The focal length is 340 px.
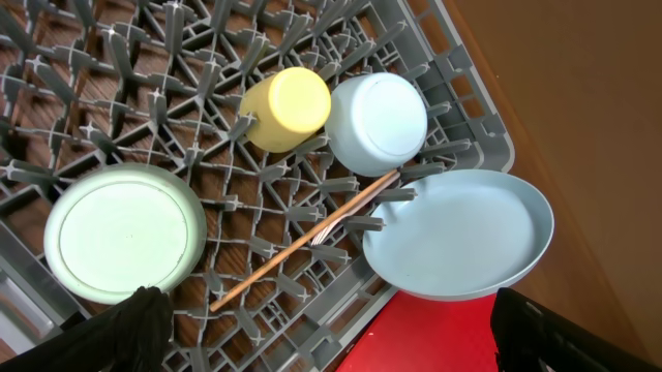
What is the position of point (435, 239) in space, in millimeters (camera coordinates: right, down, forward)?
(110, 55, 353)

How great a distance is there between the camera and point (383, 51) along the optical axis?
0.445 meters

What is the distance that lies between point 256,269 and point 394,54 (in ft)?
1.074

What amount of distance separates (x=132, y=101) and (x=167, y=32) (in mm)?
76

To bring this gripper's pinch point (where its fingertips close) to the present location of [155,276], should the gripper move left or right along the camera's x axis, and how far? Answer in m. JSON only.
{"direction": "left", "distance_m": 0.127}

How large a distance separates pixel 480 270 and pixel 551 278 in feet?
1.330

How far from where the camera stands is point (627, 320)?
695 millimetres

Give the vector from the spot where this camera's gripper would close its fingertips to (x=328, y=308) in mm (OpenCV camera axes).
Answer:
(-2, 94, 257)

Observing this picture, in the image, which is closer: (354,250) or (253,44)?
(253,44)

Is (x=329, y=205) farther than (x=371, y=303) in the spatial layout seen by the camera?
Yes

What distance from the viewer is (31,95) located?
29.5 cm

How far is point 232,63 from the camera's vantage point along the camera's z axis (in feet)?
1.189

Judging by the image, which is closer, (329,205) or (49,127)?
(49,127)

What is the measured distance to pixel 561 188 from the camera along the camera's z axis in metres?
0.621

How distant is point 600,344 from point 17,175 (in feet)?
1.015

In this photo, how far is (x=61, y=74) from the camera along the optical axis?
11.98 inches

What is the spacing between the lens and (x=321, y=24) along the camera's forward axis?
1.297 feet

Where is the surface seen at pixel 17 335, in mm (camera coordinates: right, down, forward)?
(-198, 94, 210)

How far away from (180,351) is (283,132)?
23.4 centimetres

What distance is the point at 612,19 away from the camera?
41.3 centimetres

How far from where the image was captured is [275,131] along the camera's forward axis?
0.299 m

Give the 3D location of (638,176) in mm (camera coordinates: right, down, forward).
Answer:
(473, -16, 511)

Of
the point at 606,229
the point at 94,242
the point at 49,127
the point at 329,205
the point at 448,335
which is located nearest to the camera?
the point at 94,242

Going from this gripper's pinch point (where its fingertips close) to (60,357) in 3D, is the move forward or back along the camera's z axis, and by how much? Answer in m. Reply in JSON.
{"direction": "back", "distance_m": 0.036}

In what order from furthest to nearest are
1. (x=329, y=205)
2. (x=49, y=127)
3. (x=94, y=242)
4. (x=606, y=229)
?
1. (x=606, y=229)
2. (x=329, y=205)
3. (x=49, y=127)
4. (x=94, y=242)

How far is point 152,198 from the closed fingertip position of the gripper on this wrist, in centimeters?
20.4
